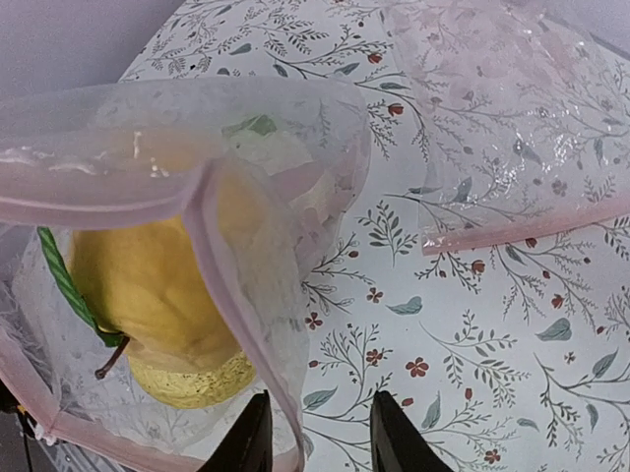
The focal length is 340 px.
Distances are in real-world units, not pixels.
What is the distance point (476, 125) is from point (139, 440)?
1.547 ft

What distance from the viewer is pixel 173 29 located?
44.1 centimetres

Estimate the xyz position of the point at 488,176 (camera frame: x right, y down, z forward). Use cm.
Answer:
(15.0, -5.0, 26.4)

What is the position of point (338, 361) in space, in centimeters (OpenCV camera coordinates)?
(1.8, 10.3, 25.8)

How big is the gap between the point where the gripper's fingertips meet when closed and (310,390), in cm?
18.1

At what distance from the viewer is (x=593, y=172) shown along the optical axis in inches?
9.32

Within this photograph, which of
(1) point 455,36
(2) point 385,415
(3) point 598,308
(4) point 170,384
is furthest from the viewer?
(1) point 455,36

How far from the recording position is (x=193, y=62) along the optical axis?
39.9cm

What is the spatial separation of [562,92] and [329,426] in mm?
391

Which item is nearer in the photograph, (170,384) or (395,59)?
(170,384)

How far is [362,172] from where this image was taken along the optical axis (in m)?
0.294

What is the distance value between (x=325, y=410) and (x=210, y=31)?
495 mm

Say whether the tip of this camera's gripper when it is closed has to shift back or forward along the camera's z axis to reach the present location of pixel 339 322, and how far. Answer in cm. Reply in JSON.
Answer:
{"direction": "forward", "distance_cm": 17.3}

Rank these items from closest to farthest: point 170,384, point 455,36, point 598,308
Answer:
1. point 170,384
2. point 598,308
3. point 455,36

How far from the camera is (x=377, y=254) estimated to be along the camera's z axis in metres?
0.273

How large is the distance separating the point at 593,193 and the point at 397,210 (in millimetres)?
191

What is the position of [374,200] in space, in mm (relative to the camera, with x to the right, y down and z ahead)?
(50, -29, 285)

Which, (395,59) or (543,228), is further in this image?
(395,59)

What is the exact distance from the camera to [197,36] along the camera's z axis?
1.364ft

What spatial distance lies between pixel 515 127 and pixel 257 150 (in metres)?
0.250

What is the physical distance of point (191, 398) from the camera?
0.134m

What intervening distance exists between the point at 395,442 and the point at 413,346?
0.641ft

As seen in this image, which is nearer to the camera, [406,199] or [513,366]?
[513,366]

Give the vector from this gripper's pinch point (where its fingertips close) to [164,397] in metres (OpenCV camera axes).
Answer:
(-0.073, 0.025, 0.041)

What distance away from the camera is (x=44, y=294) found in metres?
0.371

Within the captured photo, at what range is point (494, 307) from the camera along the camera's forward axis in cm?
23.7

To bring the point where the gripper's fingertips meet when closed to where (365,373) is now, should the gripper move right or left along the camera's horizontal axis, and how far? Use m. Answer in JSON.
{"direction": "right", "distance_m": 0.038}
